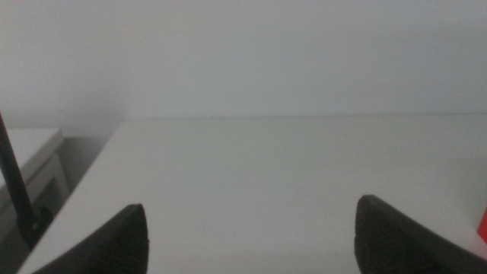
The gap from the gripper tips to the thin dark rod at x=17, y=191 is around 0.439 metres.
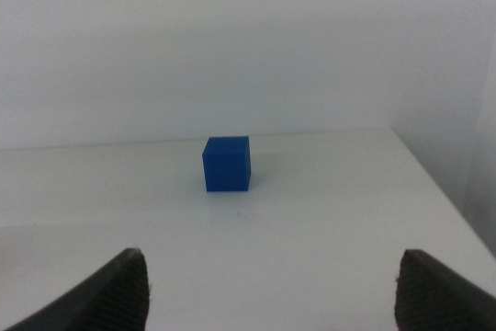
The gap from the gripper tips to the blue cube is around 0.360 metres.
